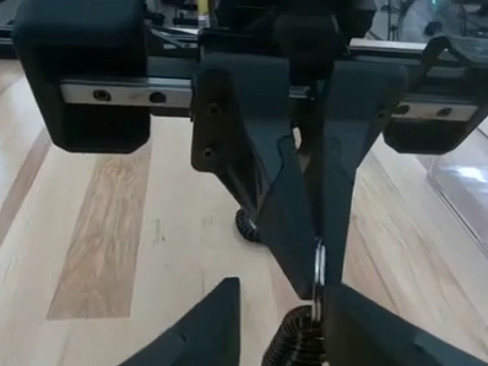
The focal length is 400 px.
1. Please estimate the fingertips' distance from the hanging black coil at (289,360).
2.3 cm
